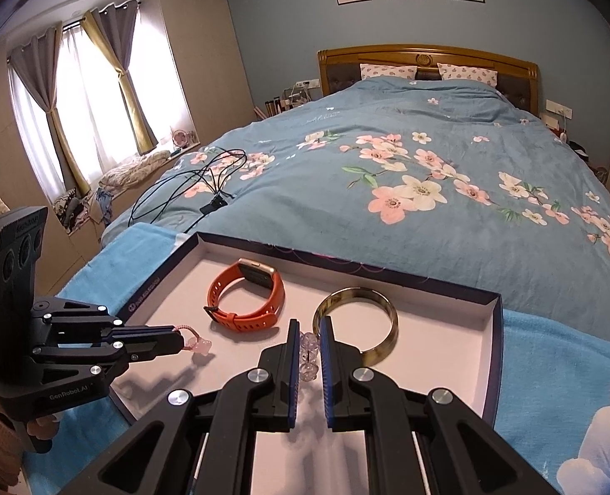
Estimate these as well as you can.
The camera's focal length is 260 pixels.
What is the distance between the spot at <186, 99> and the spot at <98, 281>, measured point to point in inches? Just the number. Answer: 88.9
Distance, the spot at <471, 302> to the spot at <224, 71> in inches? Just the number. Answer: 111.4
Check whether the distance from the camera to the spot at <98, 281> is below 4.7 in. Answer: no
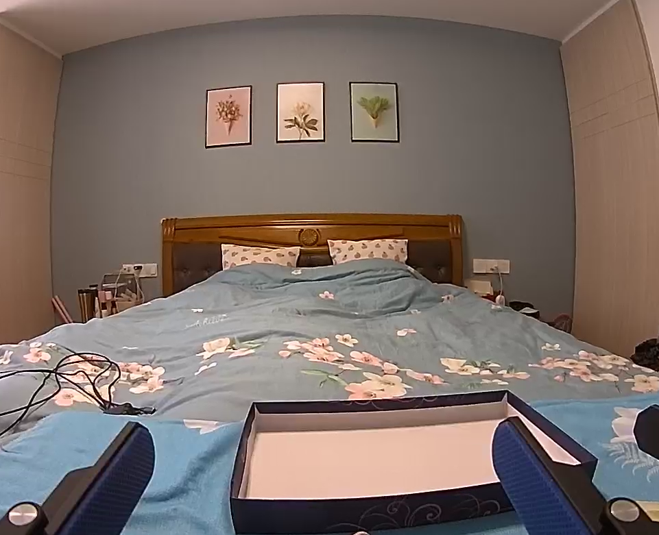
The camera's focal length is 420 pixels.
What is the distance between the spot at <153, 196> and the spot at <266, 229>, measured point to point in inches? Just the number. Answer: 31.0
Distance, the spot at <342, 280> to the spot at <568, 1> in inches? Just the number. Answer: 87.6
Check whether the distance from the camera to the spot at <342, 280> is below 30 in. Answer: no
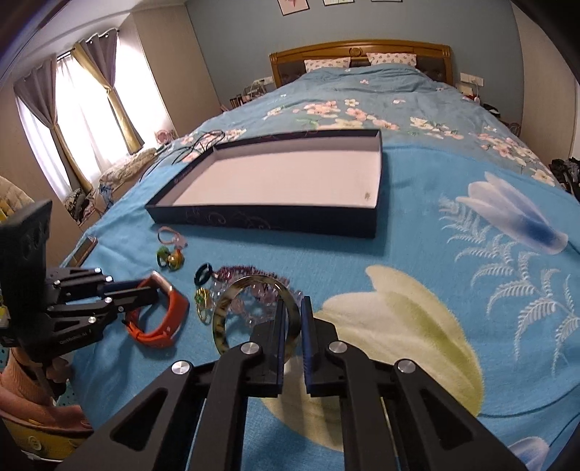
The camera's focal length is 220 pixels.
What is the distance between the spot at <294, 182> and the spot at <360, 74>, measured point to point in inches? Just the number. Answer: 70.1
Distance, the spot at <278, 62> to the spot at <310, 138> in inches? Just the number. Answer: 89.8
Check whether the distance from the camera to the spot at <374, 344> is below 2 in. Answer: no
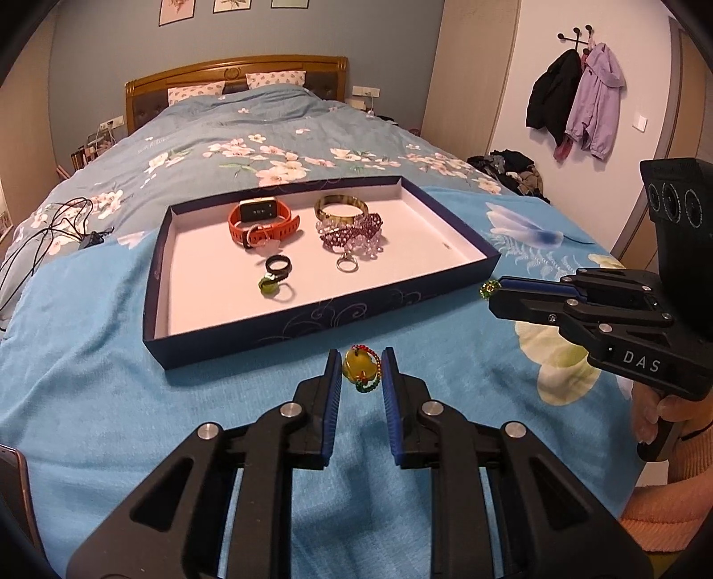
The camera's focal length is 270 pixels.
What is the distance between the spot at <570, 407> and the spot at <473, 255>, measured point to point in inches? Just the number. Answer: 7.1
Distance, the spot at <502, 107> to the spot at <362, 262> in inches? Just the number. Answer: 80.8
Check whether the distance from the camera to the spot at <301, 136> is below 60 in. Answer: yes
